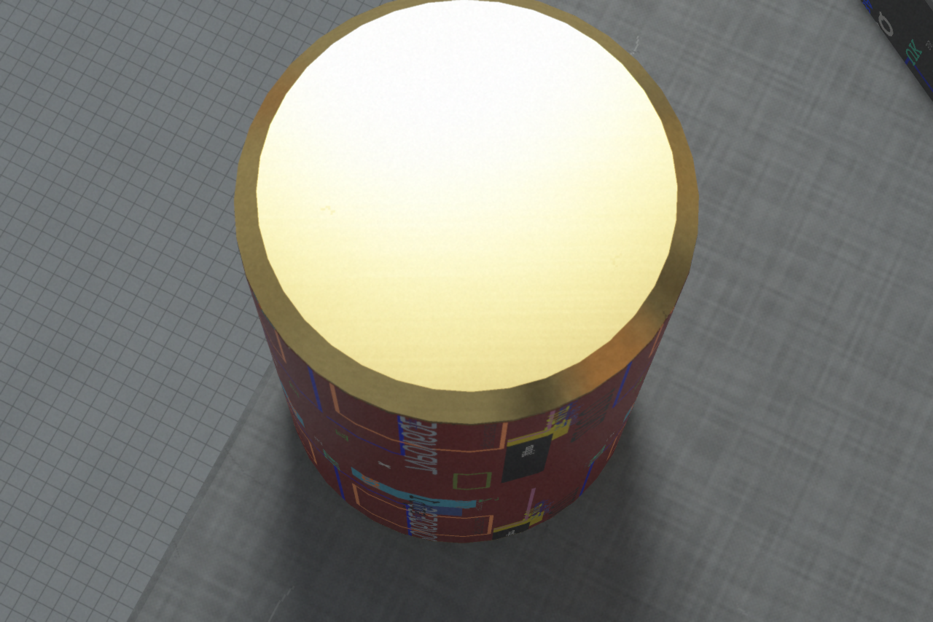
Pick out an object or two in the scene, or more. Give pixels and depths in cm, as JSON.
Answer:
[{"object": "can", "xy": [464, 256], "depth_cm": 26.8}]

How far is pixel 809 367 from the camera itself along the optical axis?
14.87 inches

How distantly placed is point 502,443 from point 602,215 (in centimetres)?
4.0

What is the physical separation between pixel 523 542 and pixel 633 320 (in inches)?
4.38

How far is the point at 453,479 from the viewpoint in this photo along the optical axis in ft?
0.990

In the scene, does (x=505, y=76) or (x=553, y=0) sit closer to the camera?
(x=505, y=76)

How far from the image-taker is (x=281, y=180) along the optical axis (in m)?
0.271

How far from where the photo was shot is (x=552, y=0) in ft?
1.327

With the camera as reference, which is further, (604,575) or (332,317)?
(604,575)

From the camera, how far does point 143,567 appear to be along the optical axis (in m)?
1.089

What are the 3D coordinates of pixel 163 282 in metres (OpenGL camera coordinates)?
(-0.201, 0.019, -1.148)

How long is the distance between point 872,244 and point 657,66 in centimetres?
6.4

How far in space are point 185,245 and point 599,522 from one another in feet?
2.700

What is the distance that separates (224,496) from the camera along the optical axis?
367 mm

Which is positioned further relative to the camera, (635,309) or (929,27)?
(929,27)

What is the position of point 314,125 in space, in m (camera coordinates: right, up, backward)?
(-0.024, 0.029, -0.274)

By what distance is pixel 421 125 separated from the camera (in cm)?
27.4

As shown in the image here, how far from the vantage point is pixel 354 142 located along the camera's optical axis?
27.3cm
